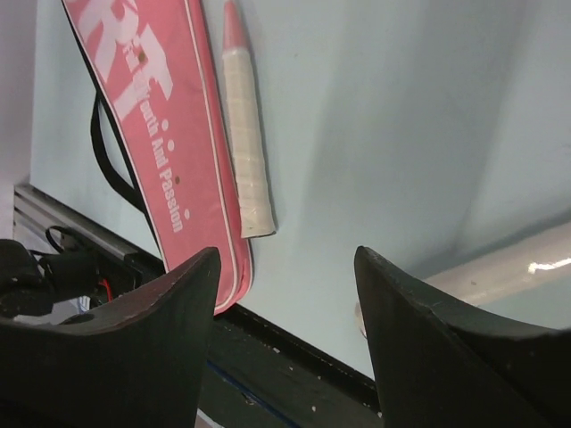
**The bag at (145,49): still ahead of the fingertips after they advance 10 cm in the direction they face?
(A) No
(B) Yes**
(B) Yes

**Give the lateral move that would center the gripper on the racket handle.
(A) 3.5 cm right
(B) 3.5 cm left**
(B) 3.5 cm left

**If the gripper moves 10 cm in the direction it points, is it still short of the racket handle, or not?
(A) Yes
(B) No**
(A) Yes

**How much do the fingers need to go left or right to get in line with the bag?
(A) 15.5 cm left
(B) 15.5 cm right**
(A) 15.5 cm left

